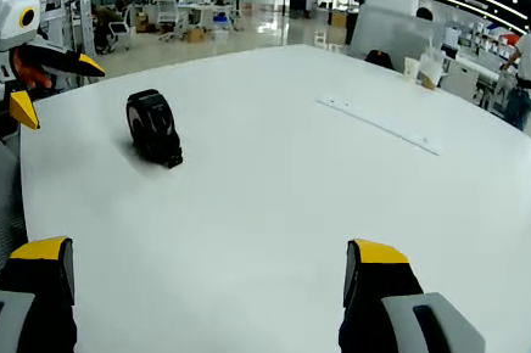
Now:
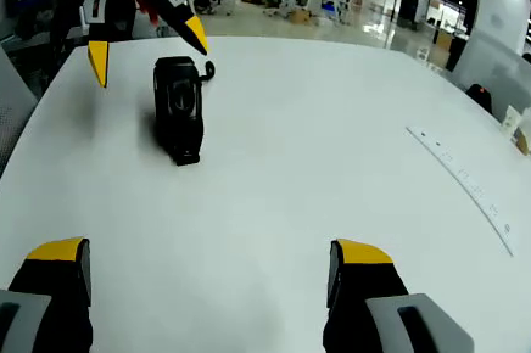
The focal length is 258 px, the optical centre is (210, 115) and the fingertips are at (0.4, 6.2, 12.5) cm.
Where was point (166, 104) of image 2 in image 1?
[150, 125]
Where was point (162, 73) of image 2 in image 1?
[139, 104]
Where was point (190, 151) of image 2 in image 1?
[175, 155]
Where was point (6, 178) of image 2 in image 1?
[32, 221]
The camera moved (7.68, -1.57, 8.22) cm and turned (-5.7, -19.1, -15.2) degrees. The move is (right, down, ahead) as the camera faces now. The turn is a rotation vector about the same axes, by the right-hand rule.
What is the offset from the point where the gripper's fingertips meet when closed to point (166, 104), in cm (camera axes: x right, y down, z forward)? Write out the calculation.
Same point in image 1: (150, 125)
Lens distortion: small
Corrected for the turn = (150, 125) rotated by (5.7, 19.1, 15.2) degrees = (239, 95)
Disparity in x = 239 - 166 = 73 px
Pixels from centre = 239 - 210 = 29 px
Depth = (focal length × move right - pixels from centre × move ahead) / disparity = (258 × 7.68 - 29 × 8.22) / 73 = (1981.44 - 238.38) / 73 = 1743.06 / 73 = 23.9 cm
Right of the camera = (x - centre x) × depth / focal length = (166 - 210) × 23.9 / 258 = -4.1 cm
Down from the camera = (y - centre y) × depth / focal length = (104 - 115) × 23.9 / 258 = -1.0 cm
Offset = (right, down, depth) - fingertips = (-4.1, -1.0, 23.9) - (0.4, 6.2, 12.5) = (-4.5, -7.2, 11.4) cm
Between the fingers? no
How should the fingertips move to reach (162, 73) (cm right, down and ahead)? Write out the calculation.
Same point in image 1: (139, 104)
Lens distortion: small
Corrected for the turn = (139, 104) rotated by (5.7, 19.1, 15.2) degrees = (234, 72)
Disparity in x = 234 - 162 = 72 px
Pixels from centre = 234 - 210 = 24 px
Depth = (focal length × move right - pixels from centre × move ahead) / disparity = (258 × 7.68 - 24 × 8.22) / 72 = (1981.44 - 197.28) / 72 = 1784.16 / 72 = 24.8 cm
Right of the camera = (x - centre x) × depth / focal length = (162 - 210) × 24.8 / 258 = -4.6 cm
Down from the camera = (y - centre y) × depth / focal length = (73 - 115) × 24.8 / 258 = -4.0 cm
Offset = (right, down, depth) - fingertips = (-4.6, -4.0, 24.8) - (0.4, 6.2, 12.5) = (-5.0, -10.2, 12.3) cm
Between the fingers? no
